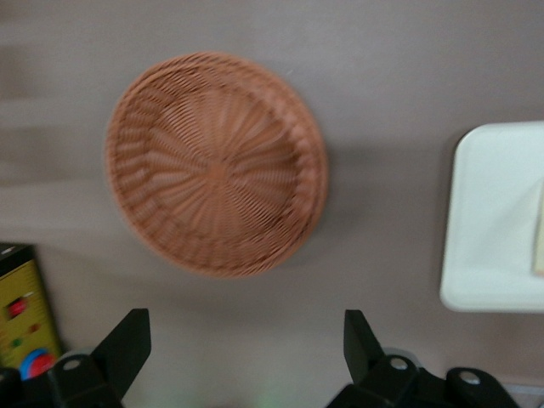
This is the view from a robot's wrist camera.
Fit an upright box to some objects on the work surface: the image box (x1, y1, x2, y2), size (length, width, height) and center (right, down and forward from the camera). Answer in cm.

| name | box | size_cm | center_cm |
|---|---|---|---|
| brown wicker basket | [106, 53, 327, 277] | [28.2, 28.1, 6.0] | [-7.4, -4.3, 44.6] |

